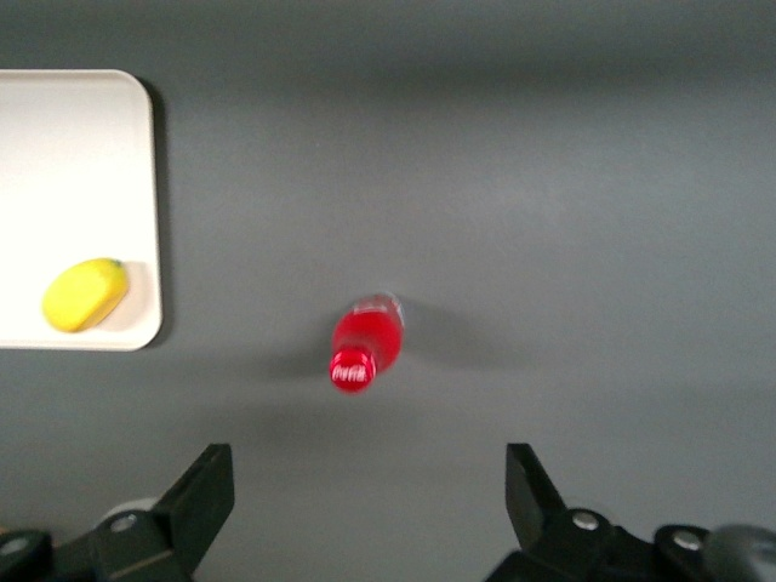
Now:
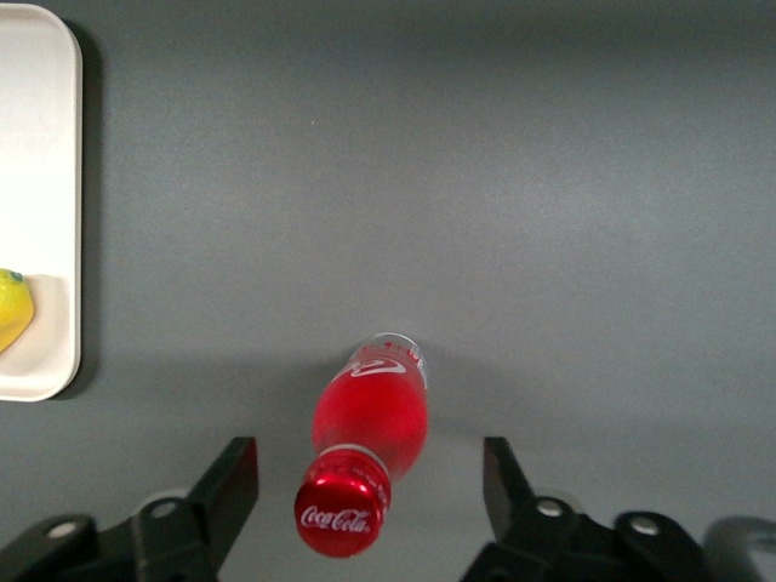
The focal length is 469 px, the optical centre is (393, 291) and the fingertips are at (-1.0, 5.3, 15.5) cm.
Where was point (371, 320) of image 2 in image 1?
[365, 283]
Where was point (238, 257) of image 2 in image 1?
[269, 243]
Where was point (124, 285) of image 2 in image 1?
[189, 266]
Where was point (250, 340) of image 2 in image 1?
[279, 301]
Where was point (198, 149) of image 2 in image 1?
[237, 167]
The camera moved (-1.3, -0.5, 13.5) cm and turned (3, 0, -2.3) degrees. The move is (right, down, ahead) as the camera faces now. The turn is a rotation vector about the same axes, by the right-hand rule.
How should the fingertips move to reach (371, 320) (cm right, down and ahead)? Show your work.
Match in image 1: (365, 283)
Lens distortion: small
Without the rotation = (365, 283) rotated by (-3, 0, 2.3) degrees = (365, 306)
Shift in y = 306 − 320 = -14 px
Pixels from centre = 306 − 291 = 15 px
Depth = (focal length × move down − pixels from centre × move ahead) / shift = (469 × (-0.5) − 15 × 13.5) / (-14) = (-234.5 − 202.5) / (-14) = -437 / (-14) = 31.2 cm
Right of the camera = (x − centre x) × depth / focal length = (371 − 393) × 31.2 / 469 = -1.5 cm
Down from the camera = (y − centre y) × depth / focal length = (320 − 291) × 31.2 / 469 = 1.9 cm
From the fingertips = (right, down, depth) − fingertips = (-1.5, 1.9, 31.2) − (-1.0, 5.3, 15.5) = (-0.5, -3.4, 15.7) cm
Between the fingers? no
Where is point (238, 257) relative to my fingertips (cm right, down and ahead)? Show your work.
Match in image 1: (269, 243)
Lens distortion: small
Without the rotation = (269, 243) rotated by (-3, 0, 2.3) degrees = (271, 263)
Shift in x = 271 − 238 = 33 px
Pixels from centre = 271 − 393 = -122 px
Depth = (focal length × move right − pixels from centre × move ahead) / shift = (469 × (-1.3) − (-122) × 13.5) / 33 = (-609.7 − (-1647)) / 33 = 1037.3 / 33 = 31.4 cm
Right of the camera = (x − centre x) × depth / focal length = (238 − 393) × 31.4 / 469 = -10.4 cm
Down from the camera = (y − centre y) × depth / focal length = (257 − 291) × 31.4 / 469 = -2.3 cm
From the fingertips = (right, down, depth) − fingertips = (-10.4, -2.3, 31.4) − (-1.0, 5.3, 15.5) = (-9.4, -7.6, 15.9) cm
Between the fingers? no
